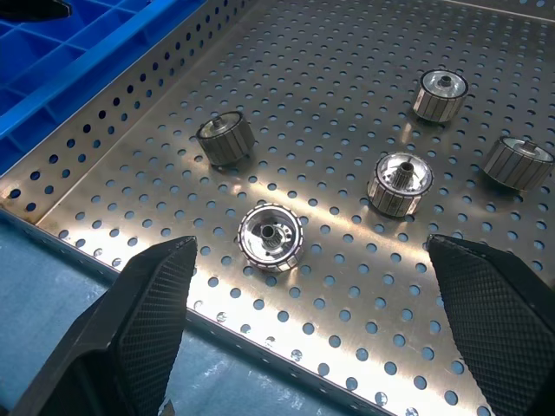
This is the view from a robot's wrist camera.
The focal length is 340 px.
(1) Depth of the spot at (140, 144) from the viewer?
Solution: 0.273 m.
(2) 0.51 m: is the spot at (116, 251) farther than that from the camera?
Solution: No.
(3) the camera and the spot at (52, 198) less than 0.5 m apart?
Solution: Yes.
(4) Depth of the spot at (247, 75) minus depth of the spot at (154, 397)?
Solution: 0.248 m.
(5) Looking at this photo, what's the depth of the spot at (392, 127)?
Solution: 0.283 m.
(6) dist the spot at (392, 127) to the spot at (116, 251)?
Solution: 0.231 m.
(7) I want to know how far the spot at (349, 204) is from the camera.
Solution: 0.242 m.
